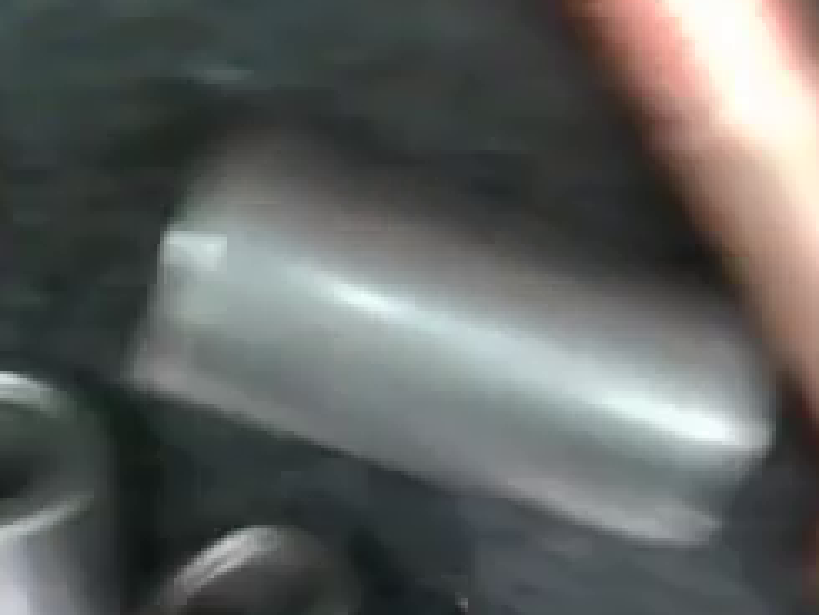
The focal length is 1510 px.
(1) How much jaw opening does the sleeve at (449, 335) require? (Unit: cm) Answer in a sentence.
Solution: The real width of the sleeve at (449, 335) is roughly 1.7 centimeters.
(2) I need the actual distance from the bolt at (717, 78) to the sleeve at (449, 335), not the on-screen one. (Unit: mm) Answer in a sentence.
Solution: The direct distance between the bolt at (717, 78) and the sleeve at (449, 335) works out to 21 millimeters.
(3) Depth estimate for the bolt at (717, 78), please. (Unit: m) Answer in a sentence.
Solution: In this image, the depth of the bolt at (717, 78) is roughly 0.083 meters.
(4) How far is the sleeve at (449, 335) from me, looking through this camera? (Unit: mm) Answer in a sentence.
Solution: Looking through the camera, the sleeve at (449, 335) is about 88 millimeters away.
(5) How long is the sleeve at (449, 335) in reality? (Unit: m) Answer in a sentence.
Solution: The longest visible dimension of the sleeve at (449, 335) is 0.038 meters.
